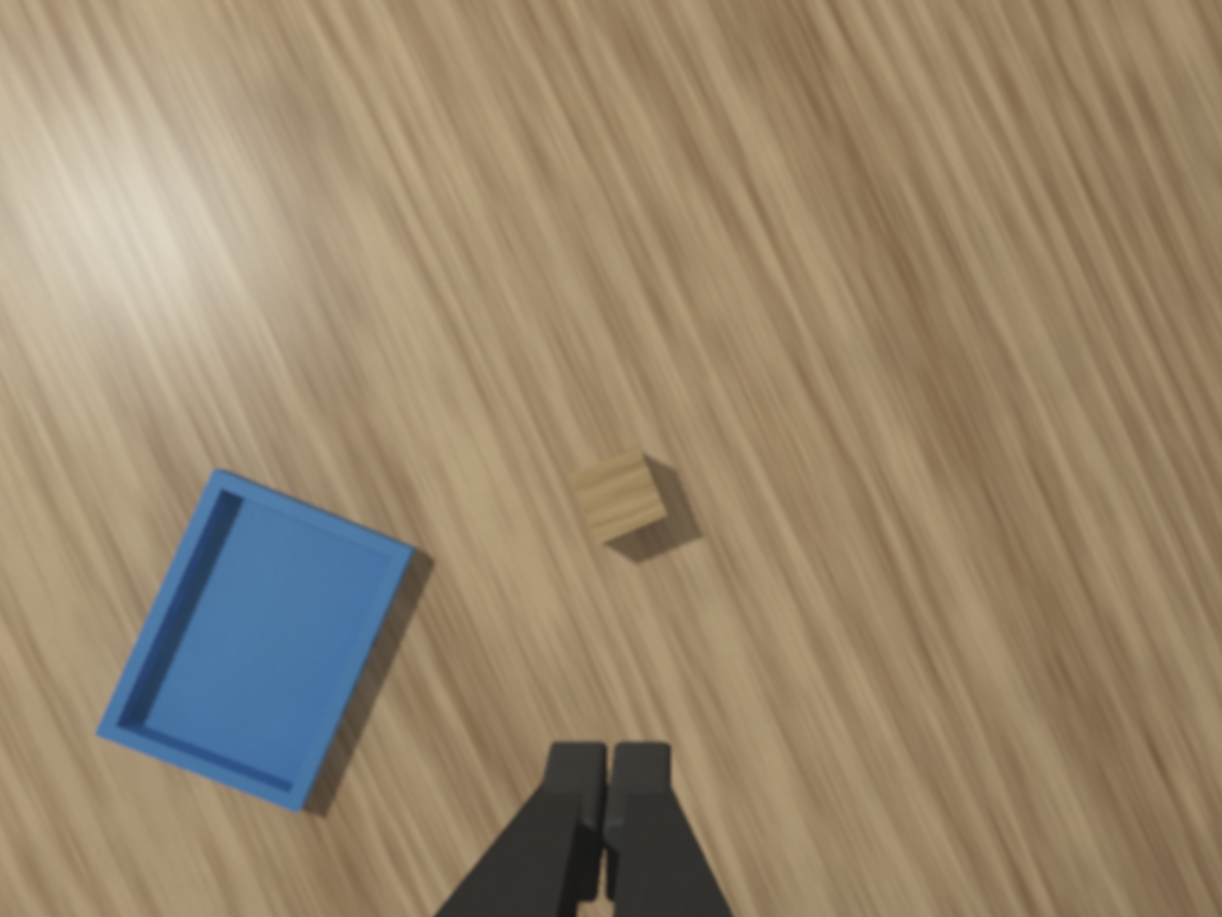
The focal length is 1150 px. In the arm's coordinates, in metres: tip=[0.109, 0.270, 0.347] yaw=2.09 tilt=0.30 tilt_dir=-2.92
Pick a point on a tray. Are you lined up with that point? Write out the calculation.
Tray: at (256, 640)
Spot straight below the gripper: (589, 584)
Gap right in the image ≈ -0.130 m
Gap up in the image ≈ -0.022 m
Image right, in the arm's axes = (cos(yaw), sin(yaw)) = (cos(2.09), sin(2.09)) = (-0.496, 0.868)
Image up, in the arm's axes = (-sin(yaw), cos(yaw)) = (-0.868, -0.496)
Move = gap right · image right + gap up · image up = -0.130 · (-0.496, 0.868) + (-0.022) · (-0.868, -0.496) = (0.084, -0.102) m
Target = tip + move = (0.109, 0.270) + (0.084, -0.102) = (0.193, 0.168) m
Length of the move = √(0.084² + (-0.102)²) = 0.132 m
Lined up (within 0.02 m)? 0.132 ≥ 0.02, so no
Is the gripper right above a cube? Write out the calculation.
Cube: at (617, 495)
Spot straight below the gripper: (589, 584)
Gap right in the image ≈ 0.009 m
Gap up in the image ≈ 0.036 m
Image right, in the arm's axes = (cos(yaw), sin(yaw)) = (cos(2.09), sin(2.09)) = (-0.496, 0.868)
Image up, in the arm's axes = (-sin(yaw), cos(yaw)) = (-0.868, -0.496)
Move = gap right · image right + gap up · image up = 0.009 · (-0.496, 0.868) + 0.036 · (-0.868, -0.496) = (-0.036, -0.010) m
Target = tip + move = (0.109, 0.270) + (-0.036, -0.010) = (0.073, 0.260) m
Length of the move = √((-0.036)² + (-0.010)²) = 0.037 m
Lined up (within 0.02 m)? 0.037 ≥ 0.02, so no
